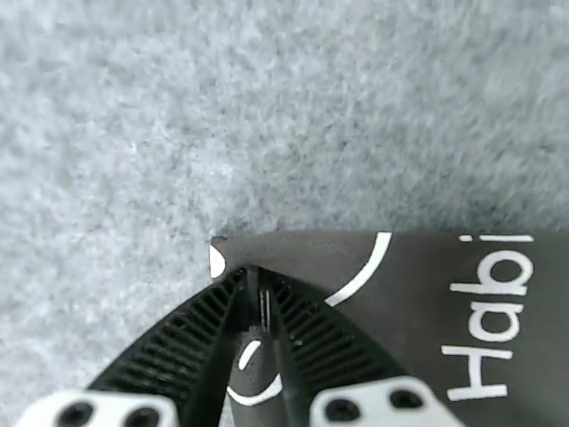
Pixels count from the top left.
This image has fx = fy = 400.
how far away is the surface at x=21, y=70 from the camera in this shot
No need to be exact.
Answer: about 10 cm
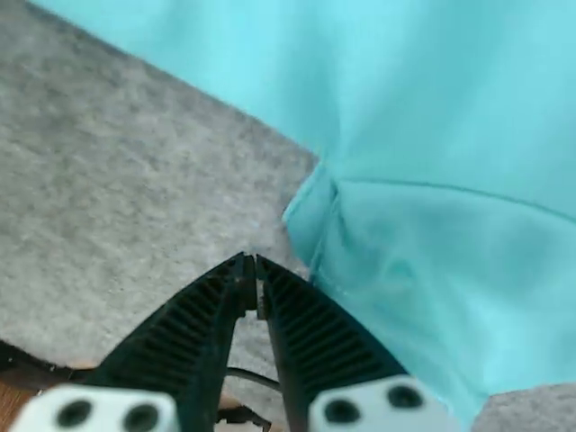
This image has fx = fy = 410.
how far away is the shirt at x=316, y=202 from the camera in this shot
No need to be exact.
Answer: about 12 cm
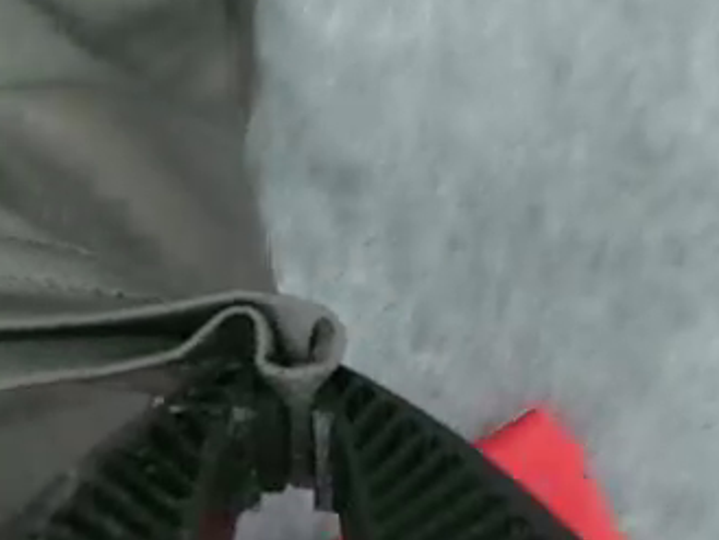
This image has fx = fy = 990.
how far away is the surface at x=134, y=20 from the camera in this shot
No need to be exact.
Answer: about 22 cm
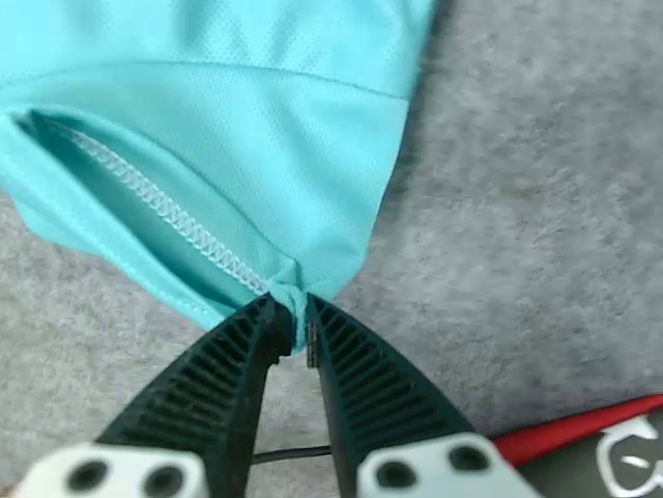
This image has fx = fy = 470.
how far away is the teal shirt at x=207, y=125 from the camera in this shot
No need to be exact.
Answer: about 16 cm
